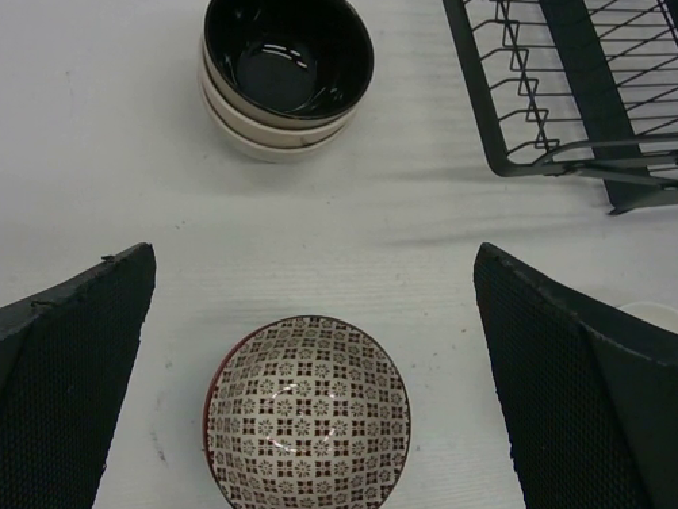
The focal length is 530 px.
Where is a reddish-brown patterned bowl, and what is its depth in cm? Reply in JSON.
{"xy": [306, 420], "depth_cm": 33.8}
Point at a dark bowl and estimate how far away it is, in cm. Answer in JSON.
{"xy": [288, 45], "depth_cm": 38.2}
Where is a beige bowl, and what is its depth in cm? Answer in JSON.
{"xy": [257, 133], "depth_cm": 34.1}
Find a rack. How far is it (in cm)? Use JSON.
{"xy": [559, 14], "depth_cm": 50.7}
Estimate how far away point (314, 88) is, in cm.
38.0
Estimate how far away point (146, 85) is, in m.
0.416
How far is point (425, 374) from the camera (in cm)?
39.3
